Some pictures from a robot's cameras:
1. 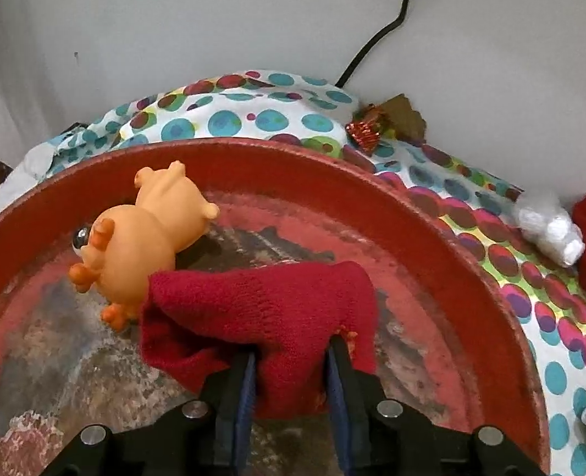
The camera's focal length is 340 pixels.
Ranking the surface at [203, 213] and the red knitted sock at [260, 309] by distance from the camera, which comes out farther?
surface at [203, 213]
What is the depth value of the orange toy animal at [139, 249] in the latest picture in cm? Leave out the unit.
14
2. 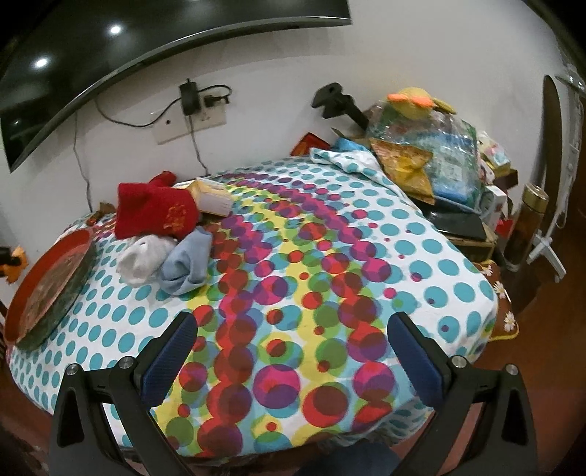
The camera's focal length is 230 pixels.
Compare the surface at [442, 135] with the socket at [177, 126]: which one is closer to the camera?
surface at [442, 135]
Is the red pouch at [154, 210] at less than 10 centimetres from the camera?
no
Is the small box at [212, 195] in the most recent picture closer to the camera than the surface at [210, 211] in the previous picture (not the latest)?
no
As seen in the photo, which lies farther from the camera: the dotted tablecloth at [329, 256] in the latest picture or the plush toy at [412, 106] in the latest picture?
plush toy
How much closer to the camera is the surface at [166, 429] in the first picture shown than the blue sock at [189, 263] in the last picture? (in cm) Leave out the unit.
14
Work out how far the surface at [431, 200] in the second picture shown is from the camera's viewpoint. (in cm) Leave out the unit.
36
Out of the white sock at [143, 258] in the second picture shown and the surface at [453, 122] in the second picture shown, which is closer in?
white sock at [143, 258] in the second picture shown
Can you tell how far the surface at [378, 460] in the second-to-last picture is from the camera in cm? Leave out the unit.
6
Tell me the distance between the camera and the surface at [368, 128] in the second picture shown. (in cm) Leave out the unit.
42
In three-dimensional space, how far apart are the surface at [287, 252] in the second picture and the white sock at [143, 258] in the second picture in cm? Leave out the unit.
15
